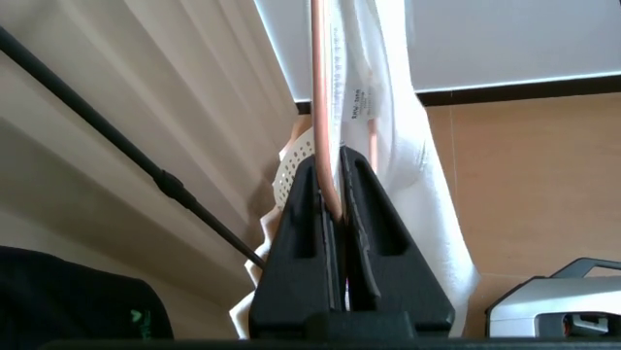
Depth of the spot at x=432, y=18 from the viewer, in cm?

121.8 centimeters.

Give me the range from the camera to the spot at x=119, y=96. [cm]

68.8 centimeters.

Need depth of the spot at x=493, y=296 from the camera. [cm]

102.9 centimeters.

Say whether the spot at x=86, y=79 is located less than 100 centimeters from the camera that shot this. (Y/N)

Y.

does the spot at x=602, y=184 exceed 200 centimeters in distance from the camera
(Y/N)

N.

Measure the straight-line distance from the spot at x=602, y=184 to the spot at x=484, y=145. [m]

0.418 meters.

